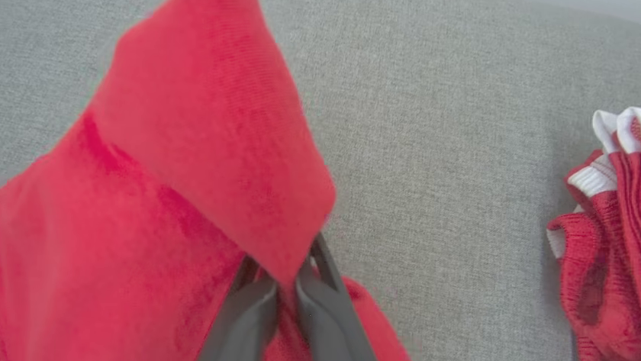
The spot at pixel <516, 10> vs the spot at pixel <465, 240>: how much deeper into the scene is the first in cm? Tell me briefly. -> Looks like 8.1 centimetres.
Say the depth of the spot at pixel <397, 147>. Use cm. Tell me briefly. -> 22.3 centimetres.
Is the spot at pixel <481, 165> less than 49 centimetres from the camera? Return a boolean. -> True
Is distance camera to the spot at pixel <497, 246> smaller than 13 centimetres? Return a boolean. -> False
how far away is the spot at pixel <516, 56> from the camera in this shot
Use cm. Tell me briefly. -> Roughly 26.7 centimetres.
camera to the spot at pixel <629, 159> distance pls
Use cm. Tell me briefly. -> The depth is 18.1 centimetres.
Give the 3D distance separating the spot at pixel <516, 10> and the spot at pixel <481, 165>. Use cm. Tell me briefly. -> Straight line: 14.3 centimetres.
